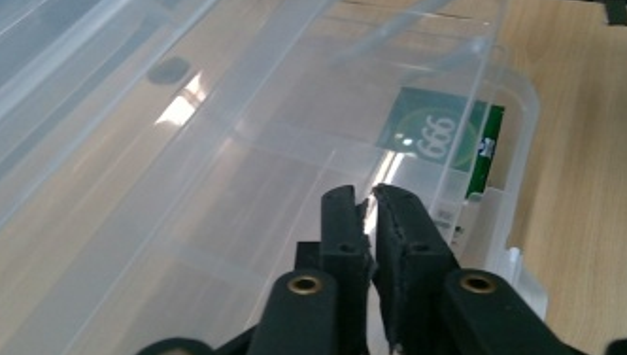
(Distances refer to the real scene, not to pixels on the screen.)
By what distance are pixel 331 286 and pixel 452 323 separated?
21 millimetres

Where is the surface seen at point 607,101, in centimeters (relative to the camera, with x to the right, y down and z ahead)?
(27.0, -7.0, 37.1)

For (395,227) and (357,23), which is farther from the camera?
(357,23)

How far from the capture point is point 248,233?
34.6cm

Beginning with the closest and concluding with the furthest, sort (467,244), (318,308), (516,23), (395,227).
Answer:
(318,308) < (395,227) < (467,244) < (516,23)

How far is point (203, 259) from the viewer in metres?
0.339

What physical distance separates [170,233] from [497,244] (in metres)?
0.268

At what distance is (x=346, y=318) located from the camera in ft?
0.262

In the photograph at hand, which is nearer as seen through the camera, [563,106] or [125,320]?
[125,320]

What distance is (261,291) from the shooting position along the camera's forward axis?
1.027ft

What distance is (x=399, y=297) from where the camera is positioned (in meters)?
0.080

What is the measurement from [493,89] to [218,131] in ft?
0.867

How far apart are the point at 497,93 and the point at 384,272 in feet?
0.815

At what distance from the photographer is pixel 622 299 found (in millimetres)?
269

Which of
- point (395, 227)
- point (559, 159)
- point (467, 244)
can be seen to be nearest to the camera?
point (395, 227)

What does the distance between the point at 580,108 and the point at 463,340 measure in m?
0.390

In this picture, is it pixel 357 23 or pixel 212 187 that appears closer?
pixel 212 187

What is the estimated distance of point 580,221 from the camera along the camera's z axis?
30.6 centimetres

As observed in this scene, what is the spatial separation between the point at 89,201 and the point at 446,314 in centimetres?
40.5

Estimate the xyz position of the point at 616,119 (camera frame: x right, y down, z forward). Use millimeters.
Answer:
(269, -51, 357)

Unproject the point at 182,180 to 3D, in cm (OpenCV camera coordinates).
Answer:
(-12.5, 0.3, 39.4)

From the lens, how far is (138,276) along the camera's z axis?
0.339m

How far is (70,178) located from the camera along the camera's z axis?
1.378 feet
